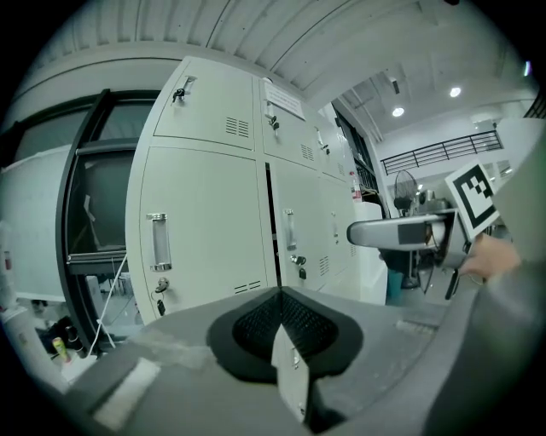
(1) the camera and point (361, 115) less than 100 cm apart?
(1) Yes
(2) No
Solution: 2
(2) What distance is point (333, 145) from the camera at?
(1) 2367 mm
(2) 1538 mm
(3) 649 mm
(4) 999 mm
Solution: 3
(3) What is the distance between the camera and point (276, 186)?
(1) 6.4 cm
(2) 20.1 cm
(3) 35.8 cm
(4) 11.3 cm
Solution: 3
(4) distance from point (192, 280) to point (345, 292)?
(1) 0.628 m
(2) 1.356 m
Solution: 1
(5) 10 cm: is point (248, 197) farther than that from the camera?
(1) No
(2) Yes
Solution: 2
